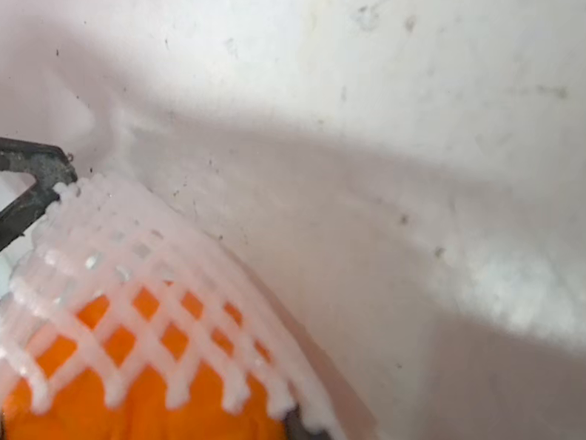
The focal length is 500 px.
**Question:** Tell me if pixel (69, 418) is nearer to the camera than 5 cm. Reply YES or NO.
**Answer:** NO.

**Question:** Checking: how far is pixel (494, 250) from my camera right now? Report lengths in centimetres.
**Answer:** ~9.6 cm.

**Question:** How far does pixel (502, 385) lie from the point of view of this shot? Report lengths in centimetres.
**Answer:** ~10.1 cm.

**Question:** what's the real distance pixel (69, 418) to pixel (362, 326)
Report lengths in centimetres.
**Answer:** ~6.3 cm.

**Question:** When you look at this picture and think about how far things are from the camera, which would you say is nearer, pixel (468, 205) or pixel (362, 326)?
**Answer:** Pixel (468, 205).

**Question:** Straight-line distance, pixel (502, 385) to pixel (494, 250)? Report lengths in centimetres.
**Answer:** ~2.2 cm.

